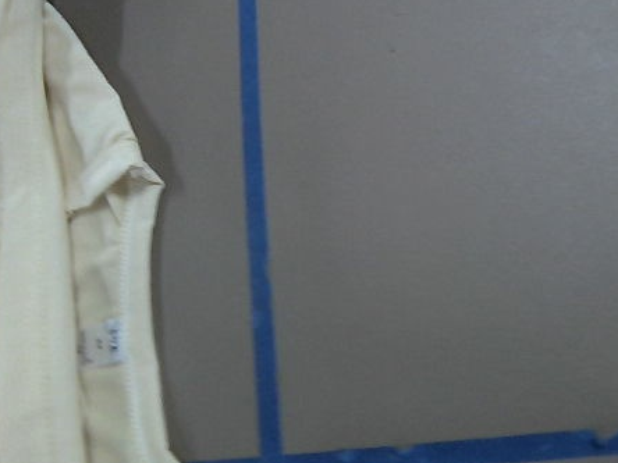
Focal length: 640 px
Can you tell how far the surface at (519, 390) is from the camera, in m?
0.248 m

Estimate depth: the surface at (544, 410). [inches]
9.6 in

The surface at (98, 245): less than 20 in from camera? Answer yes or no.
yes

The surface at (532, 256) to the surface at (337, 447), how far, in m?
0.111 m

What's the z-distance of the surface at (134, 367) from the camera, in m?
0.282 m

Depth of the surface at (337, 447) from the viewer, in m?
0.258 m

